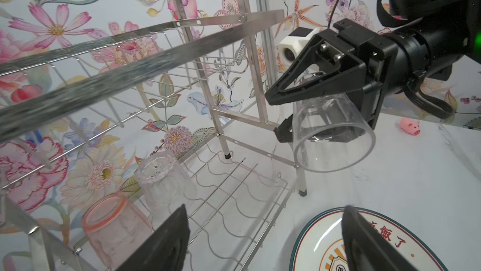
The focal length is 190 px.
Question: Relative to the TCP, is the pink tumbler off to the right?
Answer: nope

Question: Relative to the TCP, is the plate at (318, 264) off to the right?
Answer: yep

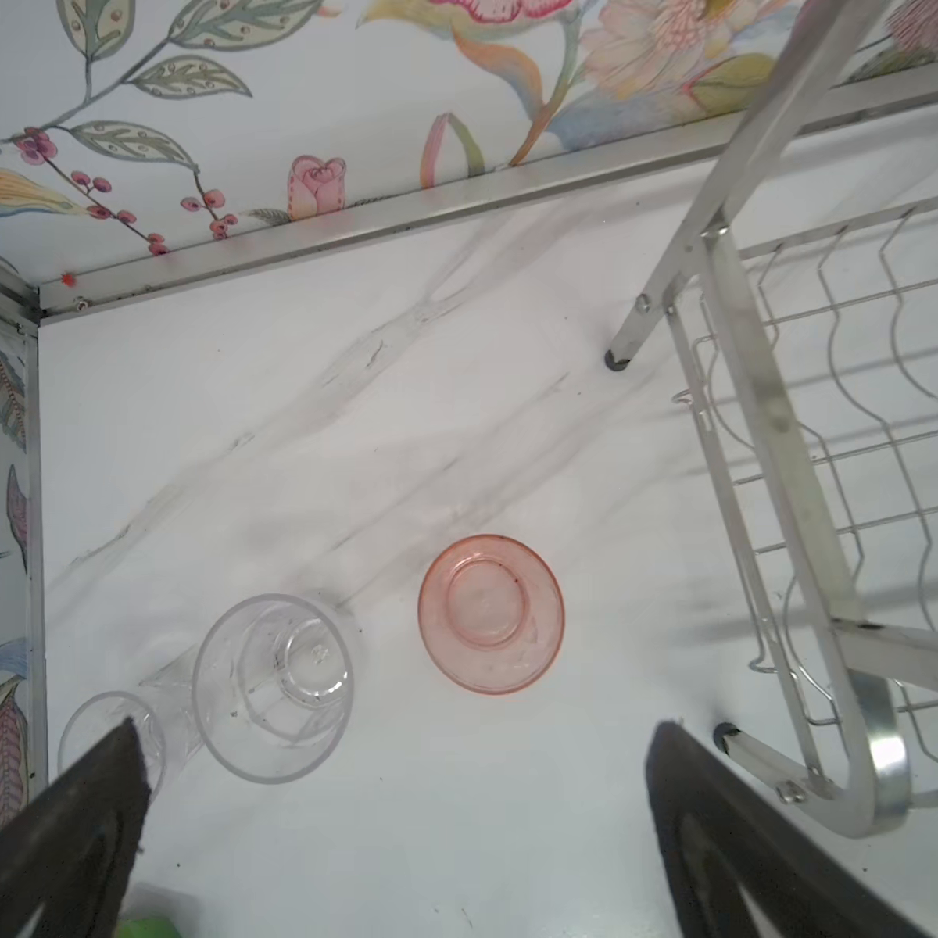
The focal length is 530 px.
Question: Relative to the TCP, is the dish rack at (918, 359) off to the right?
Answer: yep

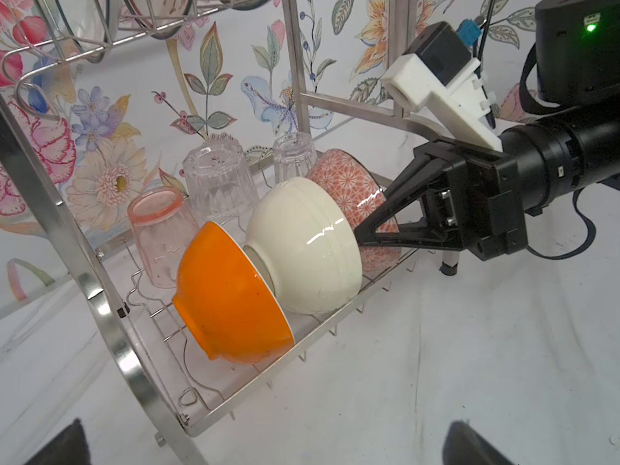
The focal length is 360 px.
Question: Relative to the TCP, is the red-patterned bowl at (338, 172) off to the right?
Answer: yep

